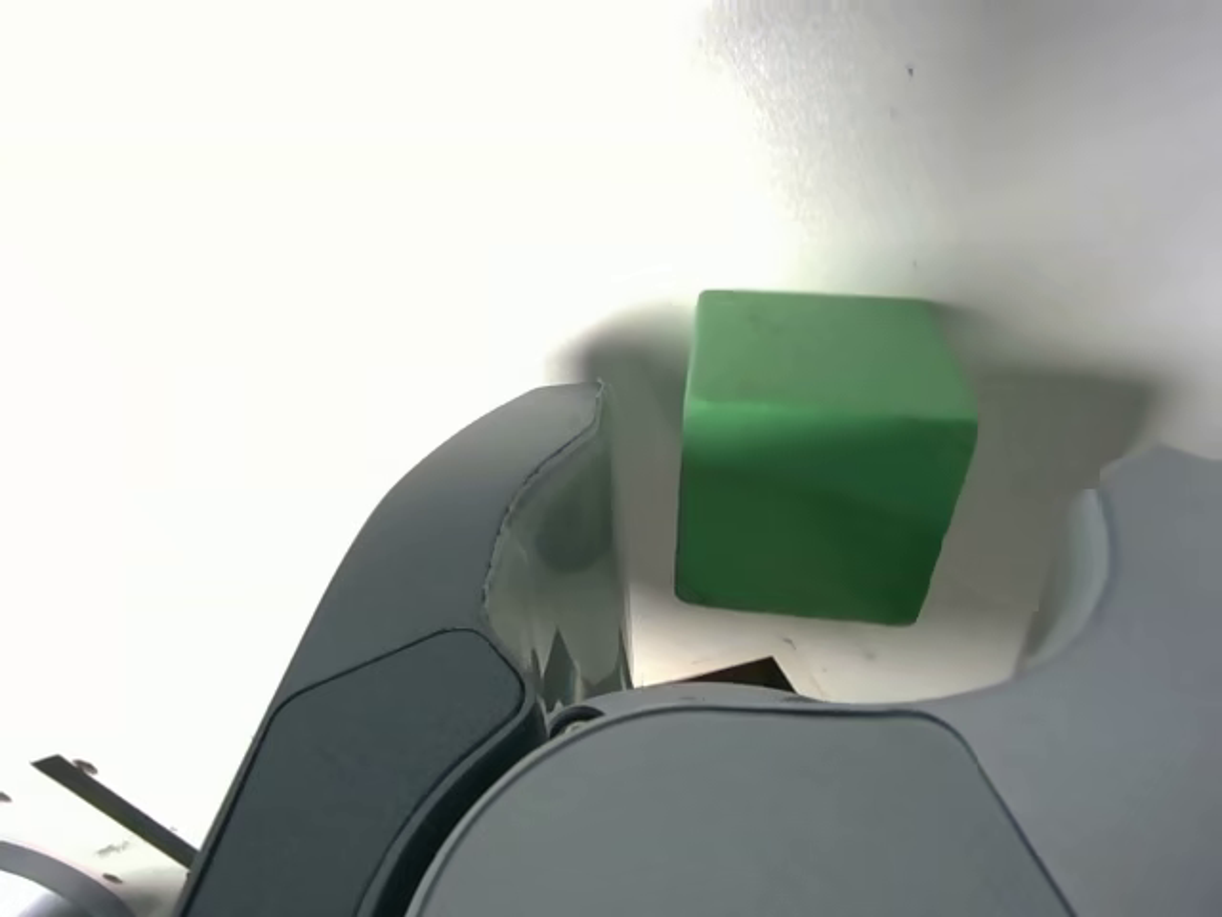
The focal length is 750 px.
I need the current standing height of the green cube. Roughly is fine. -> 45mm.
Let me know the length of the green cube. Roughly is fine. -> 55mm.
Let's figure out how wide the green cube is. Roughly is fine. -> 38mm.
